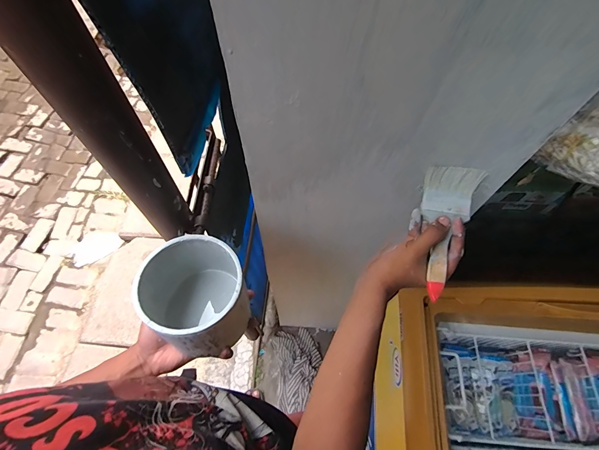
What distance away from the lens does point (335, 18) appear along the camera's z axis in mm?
261

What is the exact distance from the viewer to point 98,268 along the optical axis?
1836 mm

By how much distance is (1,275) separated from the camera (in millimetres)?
1797

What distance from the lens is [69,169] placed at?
2131mm

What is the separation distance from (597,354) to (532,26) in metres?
0.85

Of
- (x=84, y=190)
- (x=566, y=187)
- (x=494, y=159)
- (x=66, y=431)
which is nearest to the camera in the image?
(x=66, y=431)

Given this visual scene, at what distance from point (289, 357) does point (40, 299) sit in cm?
143.6

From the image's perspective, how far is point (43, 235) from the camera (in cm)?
193.4

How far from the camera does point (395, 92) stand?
31.5 centimetres

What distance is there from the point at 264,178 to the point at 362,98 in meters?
0.18

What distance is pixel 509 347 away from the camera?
774 mm

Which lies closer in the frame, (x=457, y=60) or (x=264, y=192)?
(x=457, y=60)

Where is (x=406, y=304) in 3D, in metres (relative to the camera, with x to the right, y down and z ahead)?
(0.220, 0.163, 0.664)

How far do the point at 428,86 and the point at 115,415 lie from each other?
418mm

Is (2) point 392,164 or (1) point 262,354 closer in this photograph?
(2) point 392,164

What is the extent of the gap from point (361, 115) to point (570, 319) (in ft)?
1.94

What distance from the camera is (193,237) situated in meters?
0.42

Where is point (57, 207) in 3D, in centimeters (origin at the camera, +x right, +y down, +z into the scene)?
(-149.8, -10.6, 200.8)

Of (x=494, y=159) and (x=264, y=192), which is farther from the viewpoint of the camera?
(x=264, y=192)

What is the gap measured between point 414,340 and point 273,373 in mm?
887

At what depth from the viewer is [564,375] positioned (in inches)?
28.32

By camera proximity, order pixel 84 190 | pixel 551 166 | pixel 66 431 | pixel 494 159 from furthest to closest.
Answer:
1. pixel 84 190
2. pixel 551 166
3. pixel 494 159
4. pixel 66 431

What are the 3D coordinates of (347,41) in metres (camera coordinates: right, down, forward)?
(0.041, -0.156, 0.276)
